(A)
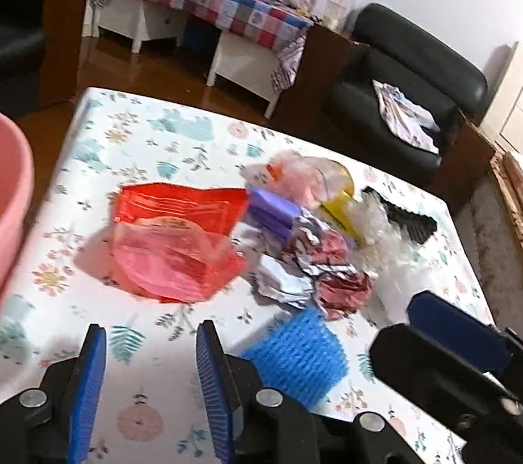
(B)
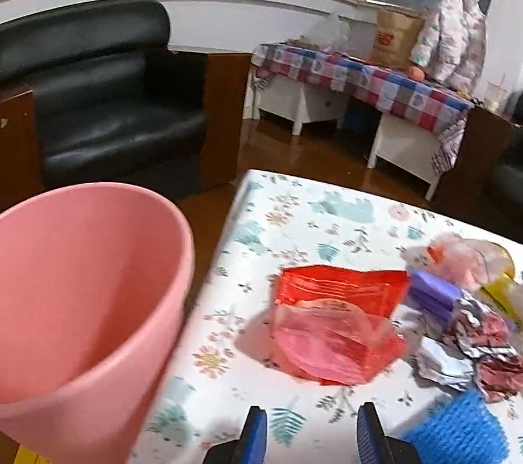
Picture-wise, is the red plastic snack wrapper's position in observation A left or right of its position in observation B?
left
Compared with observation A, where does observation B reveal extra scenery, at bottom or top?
top
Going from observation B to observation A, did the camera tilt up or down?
down
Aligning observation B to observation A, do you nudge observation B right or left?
left
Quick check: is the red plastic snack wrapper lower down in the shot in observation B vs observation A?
yes
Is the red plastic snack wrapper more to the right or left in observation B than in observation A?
right
